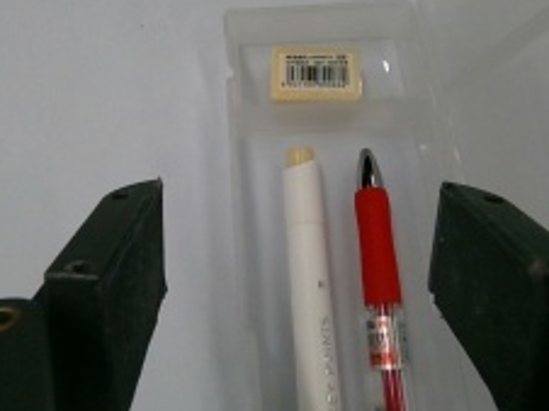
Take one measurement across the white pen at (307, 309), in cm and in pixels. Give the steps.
Real size ≈ 1.2 cm
Opposite edges: (292, 311), (331, 308)
Size in pixels = √((331 − 292)² + (311 − 308)²) = 39 px
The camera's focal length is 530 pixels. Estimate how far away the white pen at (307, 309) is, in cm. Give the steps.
Distance = focal length × real size / size in pixels = 530 × 1.2 / 39 = 16.3 cm
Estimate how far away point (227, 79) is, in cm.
20.7
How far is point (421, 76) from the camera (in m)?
0.207
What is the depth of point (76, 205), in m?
0.188
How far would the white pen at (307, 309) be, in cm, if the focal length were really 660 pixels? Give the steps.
Distance = focal length × real size / size in pixels = 660 × 1.2 / 39 = 20.3 cm
